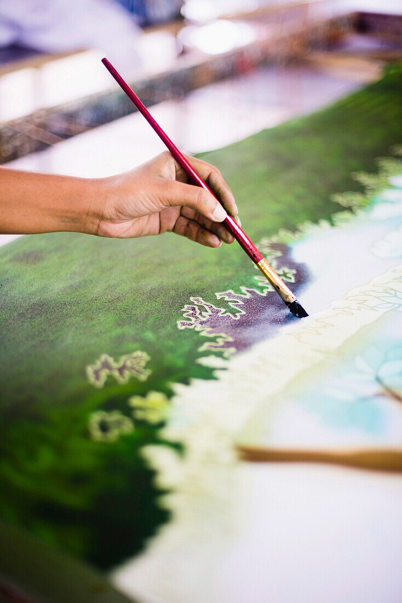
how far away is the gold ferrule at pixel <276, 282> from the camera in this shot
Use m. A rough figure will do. 0.69 m
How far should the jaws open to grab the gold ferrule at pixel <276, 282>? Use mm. 9 mm
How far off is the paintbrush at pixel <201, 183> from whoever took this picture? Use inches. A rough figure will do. 28 in
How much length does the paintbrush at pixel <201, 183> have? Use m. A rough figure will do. 0.26 m
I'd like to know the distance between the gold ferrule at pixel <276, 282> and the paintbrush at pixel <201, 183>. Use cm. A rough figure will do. 10 cm
